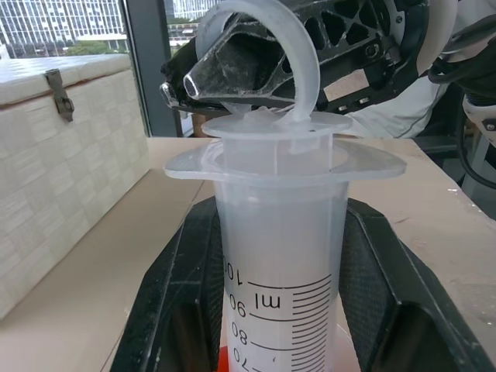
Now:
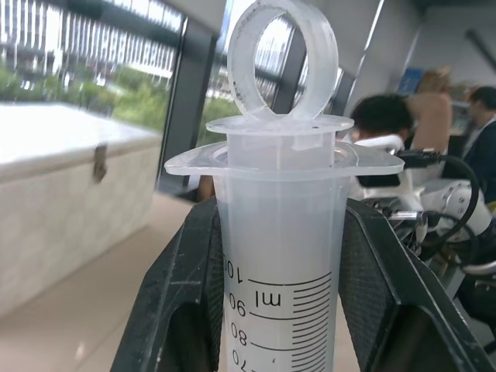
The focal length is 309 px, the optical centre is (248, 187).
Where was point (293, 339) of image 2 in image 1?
moved
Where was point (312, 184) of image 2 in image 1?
moved
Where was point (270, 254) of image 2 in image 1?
moved
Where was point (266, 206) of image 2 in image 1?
moved
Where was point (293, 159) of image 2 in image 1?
moved
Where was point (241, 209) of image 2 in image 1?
moved
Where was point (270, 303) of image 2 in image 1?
moved
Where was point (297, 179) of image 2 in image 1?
moved
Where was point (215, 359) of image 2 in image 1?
on the gripper
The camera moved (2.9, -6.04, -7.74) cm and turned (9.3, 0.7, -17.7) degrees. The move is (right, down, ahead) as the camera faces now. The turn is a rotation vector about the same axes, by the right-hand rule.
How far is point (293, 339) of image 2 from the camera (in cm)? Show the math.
Same point in image 1: it moved, so can't triangulate
Depth by eye ~ 8.4 cm
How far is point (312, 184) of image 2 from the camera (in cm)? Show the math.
Same point in image 1: it moved, so can't triangulate
Depth by eye ~ 7.2 cm
